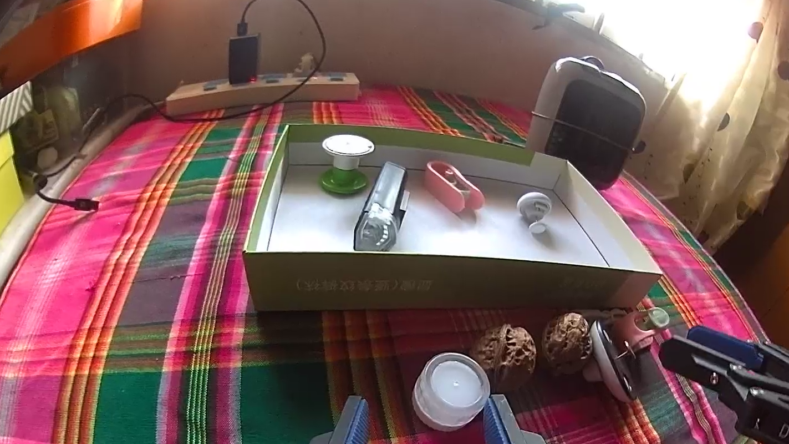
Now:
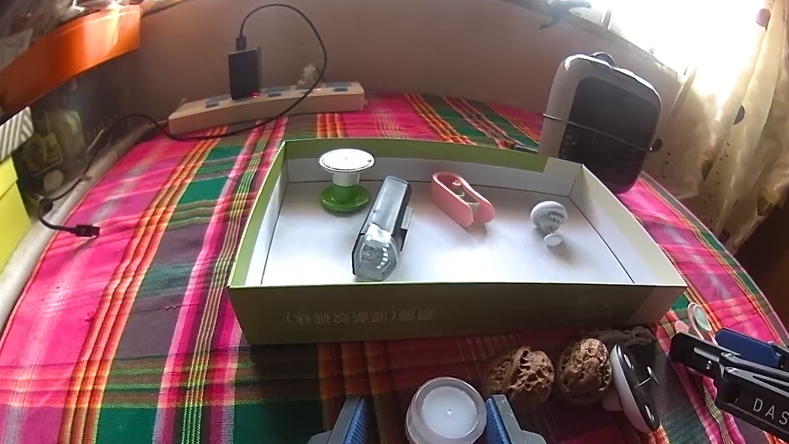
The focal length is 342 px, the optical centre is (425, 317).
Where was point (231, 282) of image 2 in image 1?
[246, 249]
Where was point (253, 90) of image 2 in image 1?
[250, 75]
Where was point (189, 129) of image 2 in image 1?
[186, 111]
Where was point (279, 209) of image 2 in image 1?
[281, 189]
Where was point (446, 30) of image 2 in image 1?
[442, 26]
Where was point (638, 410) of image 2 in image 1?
[617, 381]
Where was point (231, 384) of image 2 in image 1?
[238, 348]
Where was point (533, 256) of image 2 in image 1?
[519, 242]
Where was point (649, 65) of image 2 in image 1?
[637, 70]
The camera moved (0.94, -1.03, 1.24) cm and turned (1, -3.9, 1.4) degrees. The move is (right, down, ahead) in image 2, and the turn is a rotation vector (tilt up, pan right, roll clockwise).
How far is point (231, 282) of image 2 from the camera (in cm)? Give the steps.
Match in image 1: (246, 249)
Lens distortion: too large to triangulate
Depth ≈ 11.0 cm
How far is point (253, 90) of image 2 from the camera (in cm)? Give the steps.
Match in image 1: (250, 75)
Lens distortion: too large to triangulate
Depth ≈ 31.4 cm
